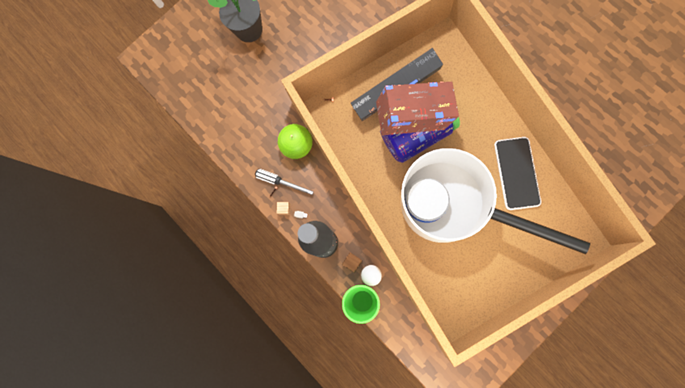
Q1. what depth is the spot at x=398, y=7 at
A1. 41.1 in

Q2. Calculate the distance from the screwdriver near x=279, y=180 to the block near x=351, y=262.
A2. 8.8 in

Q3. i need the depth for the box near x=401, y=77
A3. 37.2 in

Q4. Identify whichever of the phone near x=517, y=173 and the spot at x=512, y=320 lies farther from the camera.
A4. the phone near x=517, y=173

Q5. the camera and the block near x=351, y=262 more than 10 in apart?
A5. yep

